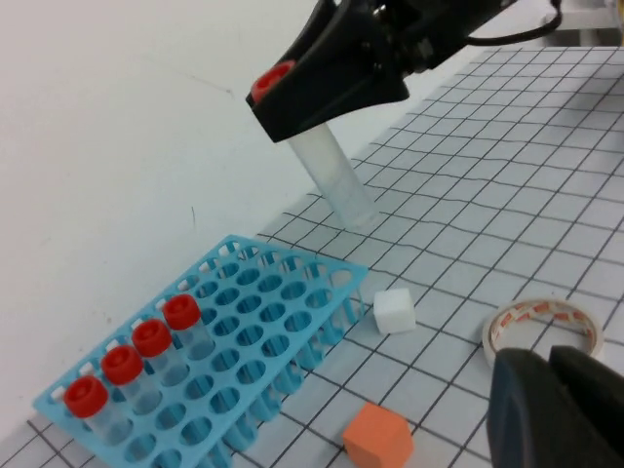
Seen from the camera, the rack @ (x=264, y=323) lies at a depth of 52.5 centimetres.
Between pixel (x=234, y=172) and pixel (x=244, y=403), the one lying at greater depth is pixel (x=234, y=172).
The range from the camera to pixel (x=417, y=385) is 48.7 centimetres.
When pixel (x=480, y=375) and pixel (x=110, y=114) are compared by camera distance, the farther is pixel (x=110, y=114).
Seen from the camera, pixel (x=185, y=304) lies at a depth of 54.3 centimetres.
